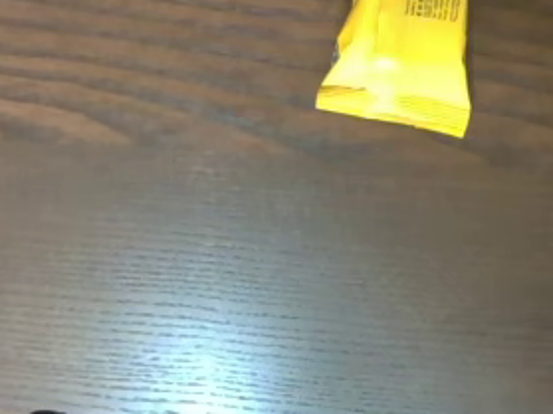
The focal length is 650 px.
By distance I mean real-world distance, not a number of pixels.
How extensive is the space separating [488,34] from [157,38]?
5.80 inches

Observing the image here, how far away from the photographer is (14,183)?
311mm

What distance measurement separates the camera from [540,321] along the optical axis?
290 millimetres

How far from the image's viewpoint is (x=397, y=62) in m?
0.261

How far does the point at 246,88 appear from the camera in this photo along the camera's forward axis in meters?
0.295

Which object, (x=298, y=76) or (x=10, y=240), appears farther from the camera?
(x=10, y=240)

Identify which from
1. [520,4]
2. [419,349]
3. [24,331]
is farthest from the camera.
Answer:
[24,331]

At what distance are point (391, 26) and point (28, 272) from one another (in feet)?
0.652

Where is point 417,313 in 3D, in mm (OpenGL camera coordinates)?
(66, -50, -296)

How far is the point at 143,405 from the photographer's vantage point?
1.037ft

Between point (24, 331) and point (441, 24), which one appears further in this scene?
point (24, 331)

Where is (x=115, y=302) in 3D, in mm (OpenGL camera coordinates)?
(-73, -45, -312)

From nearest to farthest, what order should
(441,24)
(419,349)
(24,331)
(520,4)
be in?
(441,24) < (520,4) < (419,349) < (24,331)

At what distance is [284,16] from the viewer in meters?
0.289

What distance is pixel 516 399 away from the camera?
295 millimetres

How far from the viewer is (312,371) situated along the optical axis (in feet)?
1.000

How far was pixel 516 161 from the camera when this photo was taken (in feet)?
0.930

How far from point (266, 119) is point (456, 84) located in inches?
3.40

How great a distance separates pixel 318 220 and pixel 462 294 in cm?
7.6

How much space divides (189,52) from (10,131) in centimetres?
8.8

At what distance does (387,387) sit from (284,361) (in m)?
0.051

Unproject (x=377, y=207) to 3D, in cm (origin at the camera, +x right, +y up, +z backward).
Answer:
(4.7, 0.0, -29.3)

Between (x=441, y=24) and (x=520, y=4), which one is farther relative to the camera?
(x=520, y=4)
